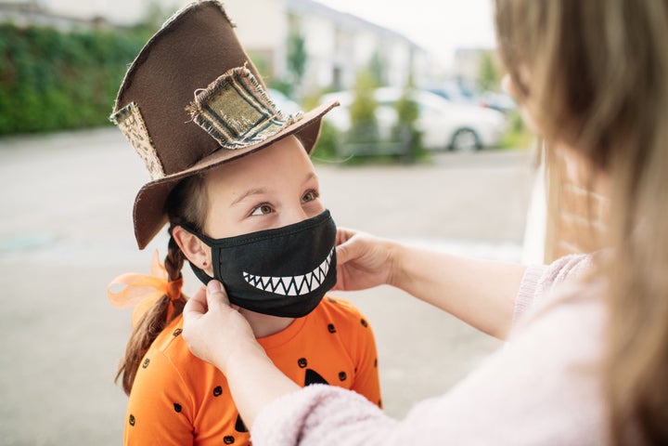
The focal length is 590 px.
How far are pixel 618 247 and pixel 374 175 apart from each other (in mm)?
10436

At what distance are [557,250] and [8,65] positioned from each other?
1709 centimetres

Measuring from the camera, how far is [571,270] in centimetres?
150

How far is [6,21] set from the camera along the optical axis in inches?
632

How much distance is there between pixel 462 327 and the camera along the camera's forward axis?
14.0 ft

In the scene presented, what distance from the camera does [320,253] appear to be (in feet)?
5.28

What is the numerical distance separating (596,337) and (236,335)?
753mm

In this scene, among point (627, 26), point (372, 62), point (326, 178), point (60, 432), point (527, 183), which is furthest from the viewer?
point (372, 62)

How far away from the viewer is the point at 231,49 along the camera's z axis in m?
1.59

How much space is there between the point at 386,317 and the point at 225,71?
3.14 meters

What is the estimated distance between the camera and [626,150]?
2.56ft

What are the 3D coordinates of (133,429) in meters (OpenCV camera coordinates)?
(-0.51, 0.53, 1.50)

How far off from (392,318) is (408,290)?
8.40 ft

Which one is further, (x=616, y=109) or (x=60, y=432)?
(x=60, y=432)

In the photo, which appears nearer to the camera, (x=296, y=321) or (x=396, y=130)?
(x=296, y=321)

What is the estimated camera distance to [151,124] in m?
1.52

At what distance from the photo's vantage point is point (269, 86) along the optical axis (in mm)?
25969

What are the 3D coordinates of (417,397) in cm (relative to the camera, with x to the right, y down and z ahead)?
(48, 100, 338)

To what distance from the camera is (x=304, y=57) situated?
115 feet

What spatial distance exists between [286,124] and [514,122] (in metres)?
18.7

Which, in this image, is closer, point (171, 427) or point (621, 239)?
point (621, 239)

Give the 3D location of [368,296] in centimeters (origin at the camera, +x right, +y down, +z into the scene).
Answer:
(28, 60, 476)

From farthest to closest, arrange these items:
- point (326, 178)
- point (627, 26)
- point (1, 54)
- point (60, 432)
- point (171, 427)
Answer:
point (1, 54) > point (326, 178) > point (60, 432) > point (171, 427) > point (627, 26)
